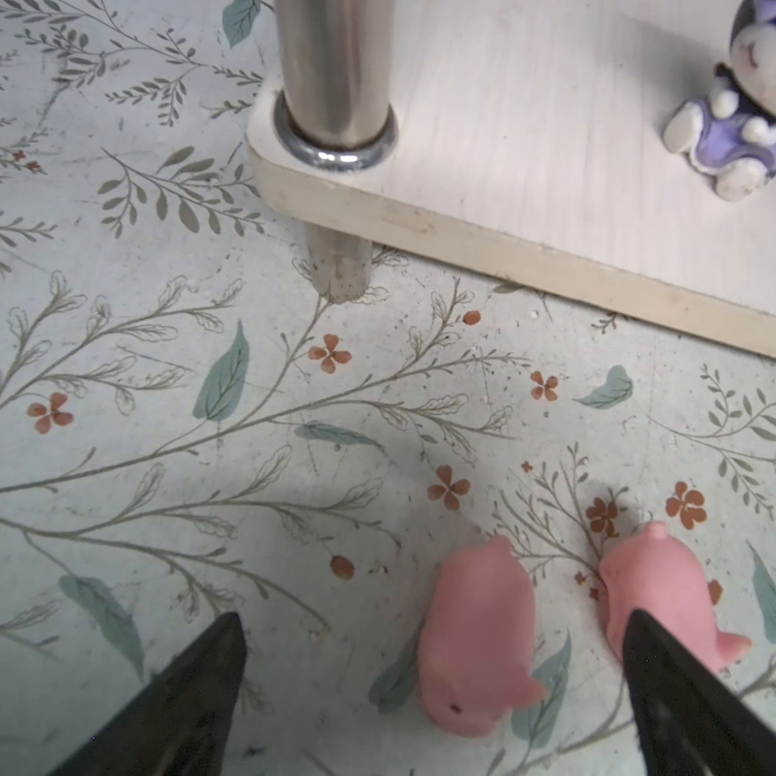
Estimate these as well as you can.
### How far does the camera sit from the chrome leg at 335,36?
Around 8.4 centimetres.

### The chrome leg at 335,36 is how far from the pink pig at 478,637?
Around 13.3 centimetres.

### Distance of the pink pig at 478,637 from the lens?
Around 11.6 centimetres.

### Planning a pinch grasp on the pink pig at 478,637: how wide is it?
Around 3.2 centimetres.

